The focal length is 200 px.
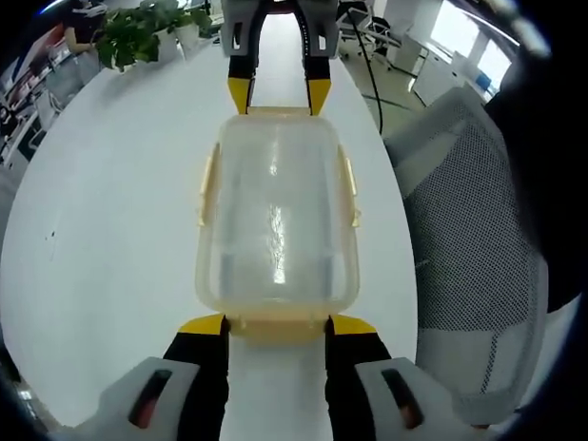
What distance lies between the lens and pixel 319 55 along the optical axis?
0.435 ft

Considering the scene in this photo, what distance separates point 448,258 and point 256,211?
245mm

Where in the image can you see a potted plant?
(130, 35)

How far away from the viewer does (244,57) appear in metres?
0.132

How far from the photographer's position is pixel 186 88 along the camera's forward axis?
0.314 metres

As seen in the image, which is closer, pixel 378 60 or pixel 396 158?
pixel 396 158

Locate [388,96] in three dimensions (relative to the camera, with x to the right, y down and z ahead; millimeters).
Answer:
(1096, -1414, 1801)

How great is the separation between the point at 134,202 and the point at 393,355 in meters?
0.374

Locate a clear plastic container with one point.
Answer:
(276, 215)

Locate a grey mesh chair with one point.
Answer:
[474, 229]

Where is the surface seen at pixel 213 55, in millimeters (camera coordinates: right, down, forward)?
(-222, -469, 393)

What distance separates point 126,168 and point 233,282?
0.259 meters

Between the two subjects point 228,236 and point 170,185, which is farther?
point 170,185

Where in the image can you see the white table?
[102, 200]

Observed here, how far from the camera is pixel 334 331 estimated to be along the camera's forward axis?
0.288 feet

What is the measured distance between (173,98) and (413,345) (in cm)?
56.8

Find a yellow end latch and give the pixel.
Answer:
[278,332]

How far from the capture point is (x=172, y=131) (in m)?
0.260

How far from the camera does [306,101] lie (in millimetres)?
315

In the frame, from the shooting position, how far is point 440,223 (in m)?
0.225

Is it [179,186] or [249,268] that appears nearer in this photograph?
[249,268]

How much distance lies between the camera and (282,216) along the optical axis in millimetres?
186
